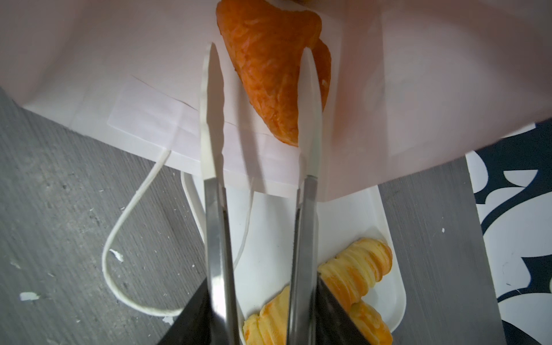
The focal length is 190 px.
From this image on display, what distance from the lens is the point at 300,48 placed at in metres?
0.132

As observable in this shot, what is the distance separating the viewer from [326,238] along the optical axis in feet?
0.792

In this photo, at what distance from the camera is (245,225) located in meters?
0.205

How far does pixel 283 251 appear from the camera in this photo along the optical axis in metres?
0.220

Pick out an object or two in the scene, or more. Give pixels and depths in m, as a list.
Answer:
- white tray (269, 227): 0.214 m
- orange croissant (269, 75): 0.131 m

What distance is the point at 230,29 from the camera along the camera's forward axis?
0.137 meters

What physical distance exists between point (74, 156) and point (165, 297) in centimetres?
14.0

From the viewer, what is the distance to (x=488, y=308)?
0.381 m

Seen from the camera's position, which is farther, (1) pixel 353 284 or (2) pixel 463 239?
(2) pixel 463 239

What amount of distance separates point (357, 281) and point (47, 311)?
11.26 inches

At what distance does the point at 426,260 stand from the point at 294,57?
0.366m

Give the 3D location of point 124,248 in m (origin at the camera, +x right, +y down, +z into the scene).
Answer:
(-0.123, 0.061, 0.171)

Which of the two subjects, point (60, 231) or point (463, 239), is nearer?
point (60, 231)

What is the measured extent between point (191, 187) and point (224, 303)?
0.127 metres

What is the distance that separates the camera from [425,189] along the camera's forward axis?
1.026ft

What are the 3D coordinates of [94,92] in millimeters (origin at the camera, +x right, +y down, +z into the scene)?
(-142, -64, 162)

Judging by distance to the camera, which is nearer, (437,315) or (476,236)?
(437,315)

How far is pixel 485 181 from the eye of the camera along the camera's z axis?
1.212ft
